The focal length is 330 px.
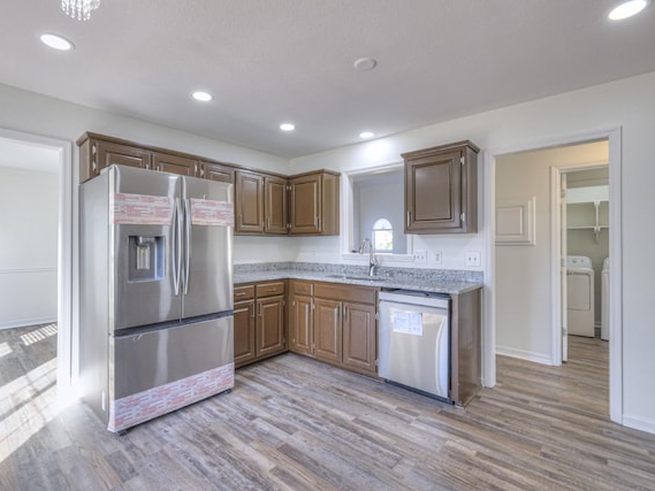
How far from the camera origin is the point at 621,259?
2478 millimetres

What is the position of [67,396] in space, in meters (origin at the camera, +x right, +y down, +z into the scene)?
(-2.22, 1.28, 2.70)

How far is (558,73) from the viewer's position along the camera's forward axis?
2.39 meters

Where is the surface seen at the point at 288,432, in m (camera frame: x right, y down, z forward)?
(-0.28, 1.31, 2.28)

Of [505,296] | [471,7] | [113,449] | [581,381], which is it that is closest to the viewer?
[471,7]

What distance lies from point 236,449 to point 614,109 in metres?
3.61

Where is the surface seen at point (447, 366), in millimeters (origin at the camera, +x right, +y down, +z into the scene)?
(959, 974, 2678)

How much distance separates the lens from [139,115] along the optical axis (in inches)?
120

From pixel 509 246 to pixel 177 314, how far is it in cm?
363

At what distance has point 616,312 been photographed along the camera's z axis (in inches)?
98.1

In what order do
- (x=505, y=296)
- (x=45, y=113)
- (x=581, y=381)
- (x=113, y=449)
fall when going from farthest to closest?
1. (x=505, y=296)
2. (x=581, y=381)
3. (x=45, y=113)
4. (x=113, y=449)

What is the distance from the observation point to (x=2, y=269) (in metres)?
4.96

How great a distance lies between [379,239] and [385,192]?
114 centimetres

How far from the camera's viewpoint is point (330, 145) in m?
4.10

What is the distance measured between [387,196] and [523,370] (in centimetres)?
504

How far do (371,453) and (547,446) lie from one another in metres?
1.15

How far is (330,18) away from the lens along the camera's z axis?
1.77 m

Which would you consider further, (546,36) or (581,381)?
(581,381)

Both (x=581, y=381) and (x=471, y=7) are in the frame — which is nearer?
(x=471, y=7)

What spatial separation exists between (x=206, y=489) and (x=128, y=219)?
176 centimetres

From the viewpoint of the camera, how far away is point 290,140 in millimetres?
3895

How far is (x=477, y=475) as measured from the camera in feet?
6.20
